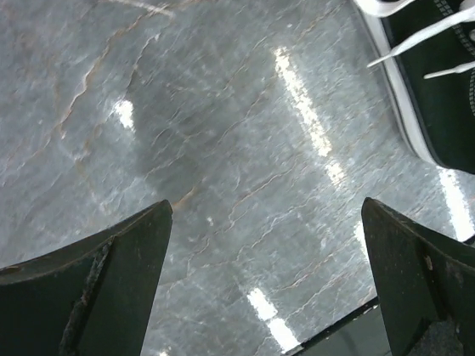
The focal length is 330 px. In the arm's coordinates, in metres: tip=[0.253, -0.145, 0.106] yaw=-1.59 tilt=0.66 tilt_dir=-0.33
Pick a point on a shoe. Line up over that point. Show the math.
Shoe: pixel (438, 16)
Going straight down, the gripper lands at: (236, 159)
Gap right in the picture ≈ 0.128 m
Gap up in the picture ≈ 0.094 m
Picture right, in the arm's axes = (cos(yaw), sin(yaw)) = (cos(-1.59), sin(-1.59)) = (-0.019, -1.000)
Picture up, in the arm's axes = (-sin(yaw), cos(yaw)) = (1.000, -0.019)
Move = gap right × picture right + gap up × picture up = 0.128 × (-0.019, -1.000) + 0.094 × (1.000, -0.019) = (0.092, -0.130) m
Goal = tip + move = (0.253, -0.145) + (0.092, -0.130) = (0.345, -0.275) m
Length of the move = √(0.092² + (-0.130)²) = 0.159 m
Lined up already (within 0.02 m)? 0.159 ≥ 0.02, so no
